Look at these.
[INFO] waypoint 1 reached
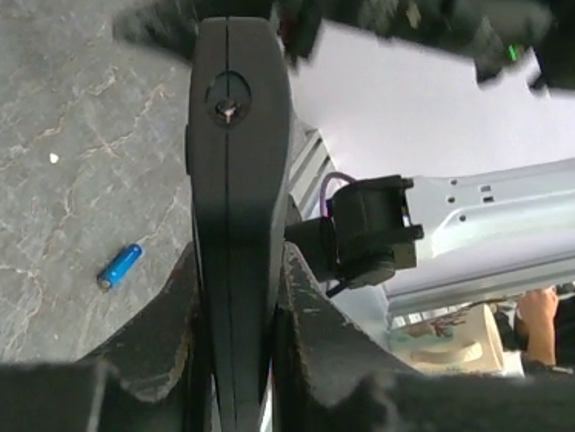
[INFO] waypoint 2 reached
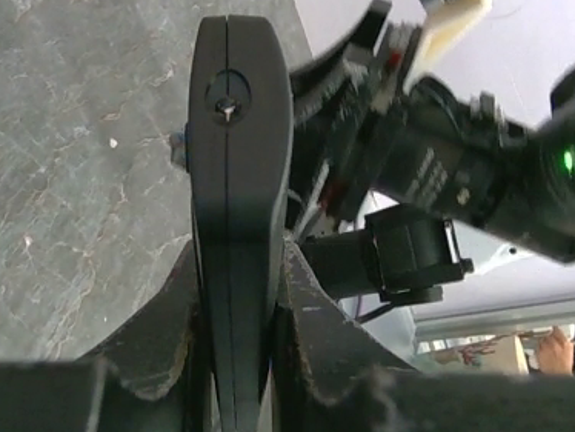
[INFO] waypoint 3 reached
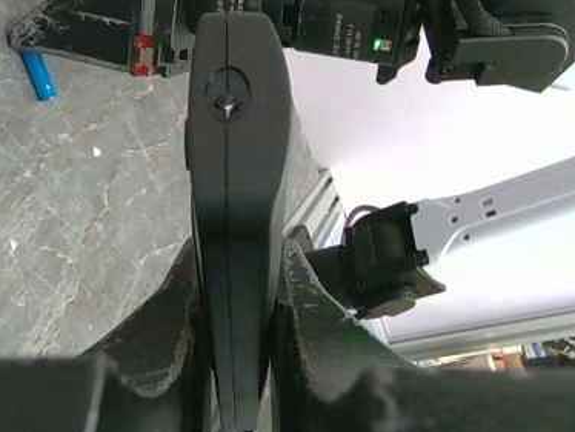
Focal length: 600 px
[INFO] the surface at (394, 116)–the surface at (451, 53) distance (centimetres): 56.7
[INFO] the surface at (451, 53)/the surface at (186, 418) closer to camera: surface at (186, 418)
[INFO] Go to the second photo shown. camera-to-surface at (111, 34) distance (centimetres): 39.4
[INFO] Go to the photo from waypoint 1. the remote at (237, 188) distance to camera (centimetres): 7.8
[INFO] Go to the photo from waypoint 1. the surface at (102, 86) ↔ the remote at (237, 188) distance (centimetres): 39.1
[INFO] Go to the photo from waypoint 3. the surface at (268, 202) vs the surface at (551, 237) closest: surface at (268, 202)
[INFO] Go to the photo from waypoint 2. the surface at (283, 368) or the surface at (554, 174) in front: surface at (283, 368)
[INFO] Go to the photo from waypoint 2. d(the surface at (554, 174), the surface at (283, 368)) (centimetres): 17.8
